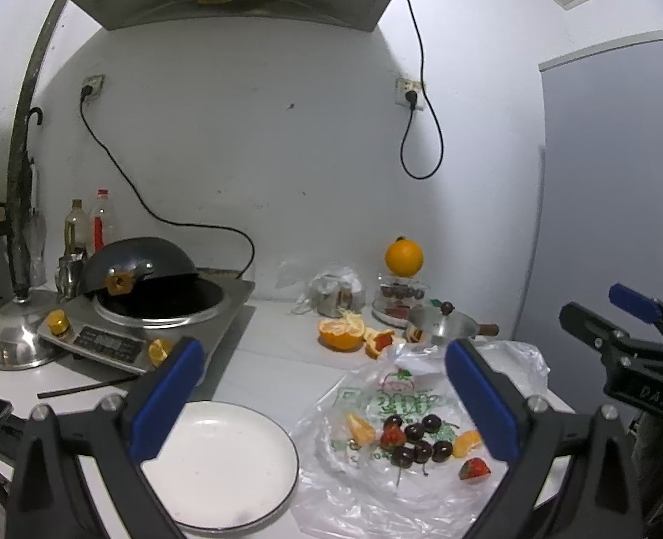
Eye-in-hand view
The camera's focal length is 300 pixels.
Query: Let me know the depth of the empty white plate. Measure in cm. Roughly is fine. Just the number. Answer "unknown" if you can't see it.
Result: 26
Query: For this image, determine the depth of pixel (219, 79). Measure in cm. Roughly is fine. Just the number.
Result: 65
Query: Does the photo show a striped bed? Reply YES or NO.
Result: NO
